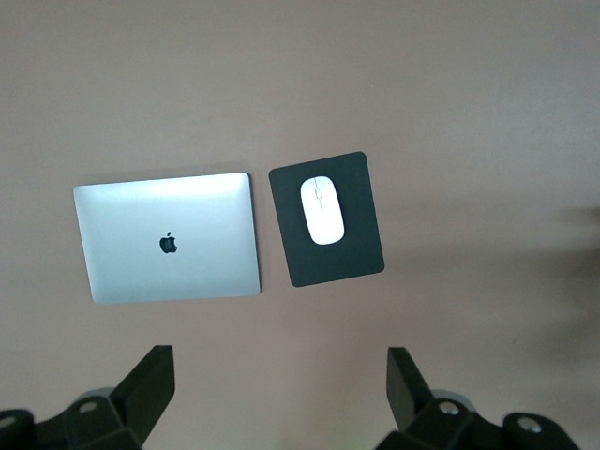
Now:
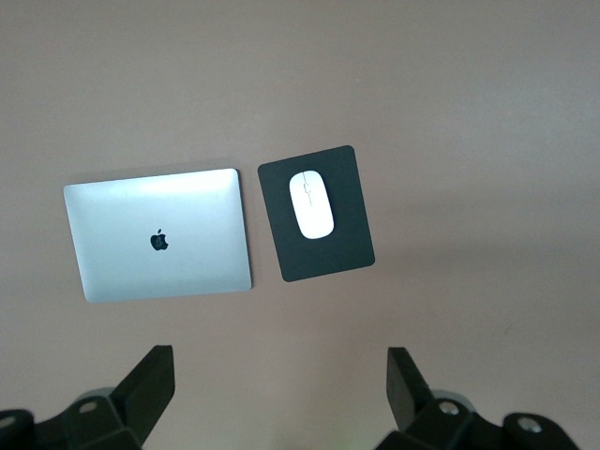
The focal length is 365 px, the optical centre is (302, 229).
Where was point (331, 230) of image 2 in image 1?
[341, 236]
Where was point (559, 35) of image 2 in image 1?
[574, 45]
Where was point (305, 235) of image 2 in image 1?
[315, 241]
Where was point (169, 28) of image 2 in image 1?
[183, 31]
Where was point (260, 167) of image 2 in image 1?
[271, 171]
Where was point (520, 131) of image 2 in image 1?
[533, 141]
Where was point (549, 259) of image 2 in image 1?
[559, 269]
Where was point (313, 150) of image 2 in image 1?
[325, 156]
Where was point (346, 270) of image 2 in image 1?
[355, 276]
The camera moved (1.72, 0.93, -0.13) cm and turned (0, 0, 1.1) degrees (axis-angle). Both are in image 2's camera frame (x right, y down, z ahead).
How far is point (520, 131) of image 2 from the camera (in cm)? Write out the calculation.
In image 1: (533, 141)
Lens distortion: small
Without the rotation = (533, 141) rotated by (0, 0, -1.1) degrees = (531, 137)
Parallax in x = 531 - 520 = 11 px
Pixels from centre = 531 - 302 = 229 px
Depth = (focal length × move right - pixels from centre × move ahead) / parallax = (365 × 1.72 - 229 × (-0.13)) / 11 = (627.8 - (-29.77)) / 11 = 657.57 / 11 = 59.8 cm
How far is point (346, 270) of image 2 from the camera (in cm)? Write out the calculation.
In image 1: (355, 276)
Lens distortion: small
Without the rotation = (355, 276) rotated by (0, 0, -1.1) degrees = (356, 275)
Parallax in x = 356 - 346 = 10 px
Pixels from centre = 356 - 302 = 54 px
Depth = (focal length × move right - pixels from centre × move ahead) / parallax = (365 × 1.72 - 54 × (-0.13)) / 10 = (627.8 - (-7.02)) / 10 = 634.82 / 10 = 63.5 cm
